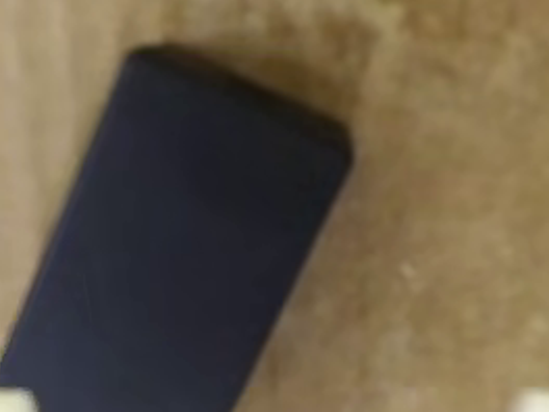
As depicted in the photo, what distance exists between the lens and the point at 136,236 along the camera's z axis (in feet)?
0.436

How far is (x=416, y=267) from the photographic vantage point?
0.508ft

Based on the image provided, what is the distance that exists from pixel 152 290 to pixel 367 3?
0.029 m

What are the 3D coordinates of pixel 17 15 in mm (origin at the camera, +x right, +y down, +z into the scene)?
(-21, -16, 147)

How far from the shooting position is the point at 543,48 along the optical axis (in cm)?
14.5

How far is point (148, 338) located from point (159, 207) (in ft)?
0.033

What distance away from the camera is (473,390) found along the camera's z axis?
6.29 inches

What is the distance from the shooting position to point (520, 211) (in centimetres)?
15.2

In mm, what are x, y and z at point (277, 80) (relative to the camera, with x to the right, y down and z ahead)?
(0, -10, 146)

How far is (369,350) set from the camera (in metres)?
0.159

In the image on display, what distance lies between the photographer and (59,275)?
0.133m

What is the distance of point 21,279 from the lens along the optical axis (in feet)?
0.516

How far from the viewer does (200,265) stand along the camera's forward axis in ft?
0.437

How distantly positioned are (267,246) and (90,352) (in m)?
0.016

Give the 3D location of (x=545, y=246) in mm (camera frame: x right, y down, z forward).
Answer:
(23, 4, 154)
